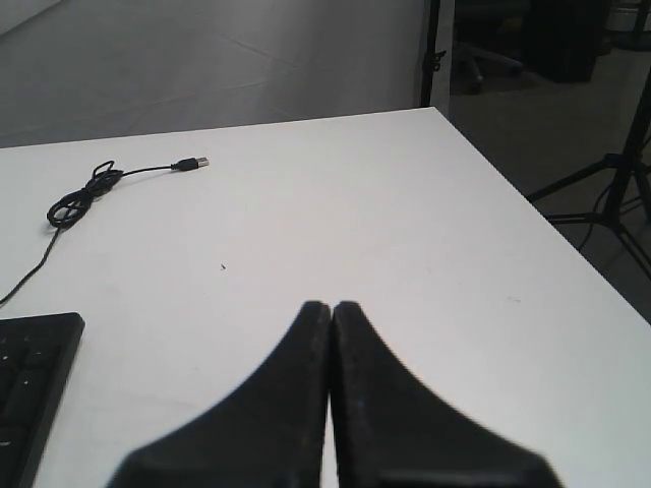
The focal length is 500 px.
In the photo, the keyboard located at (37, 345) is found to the left of the gripper.
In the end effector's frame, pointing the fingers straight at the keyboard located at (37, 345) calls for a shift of 7.3 inches left and 4.5 inches down.
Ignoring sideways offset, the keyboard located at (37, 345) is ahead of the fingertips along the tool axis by 7.0 inches.
